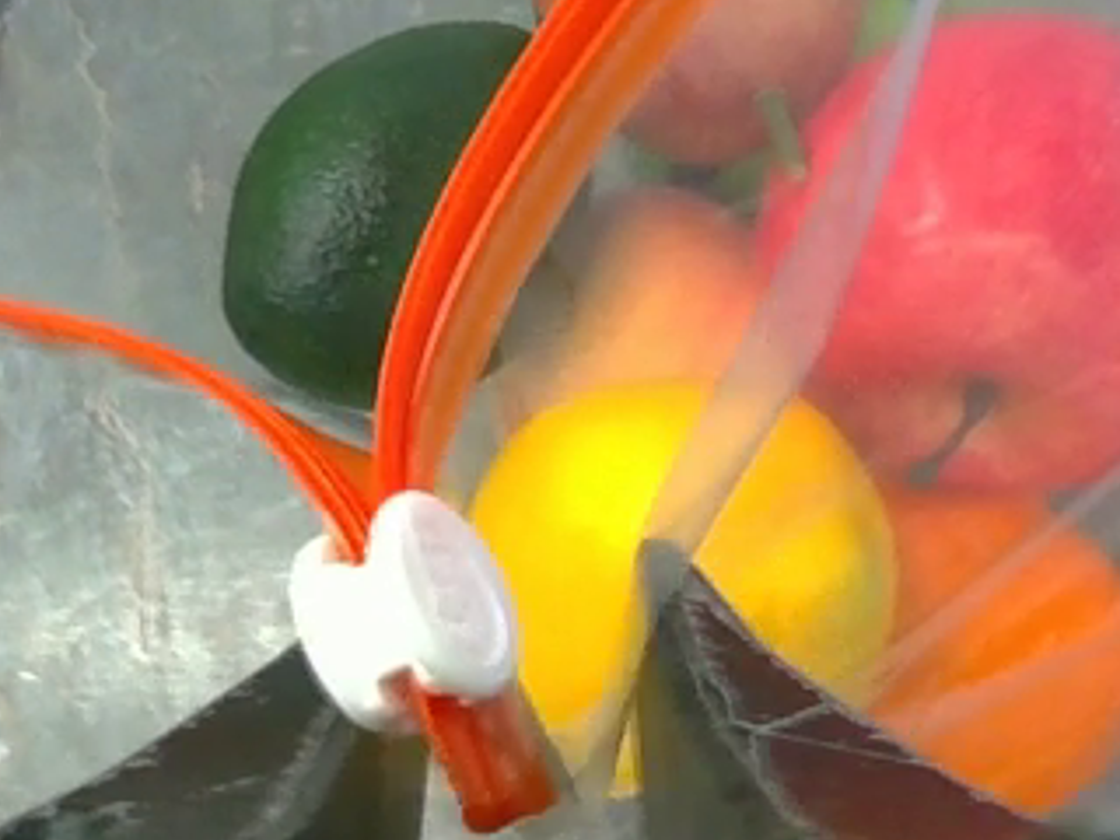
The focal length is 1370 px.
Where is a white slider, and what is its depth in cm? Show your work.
Location: (425, 610)
Edge pixels: (309, 663), (497, 569)
Size in pixels = √((497 − 309)² + (663 − 569)²) = 210 px
Physical size ≈ 1.6 cm
Depth = focal length × physical size ÷ size in pixels = 1370 × 1.6 ÷ 210 = 10.4 cm
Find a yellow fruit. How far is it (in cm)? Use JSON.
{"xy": [799, 554], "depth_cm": 18.6}
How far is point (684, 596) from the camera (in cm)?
12.3
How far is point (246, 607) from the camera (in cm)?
32.0
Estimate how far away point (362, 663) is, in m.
0.10
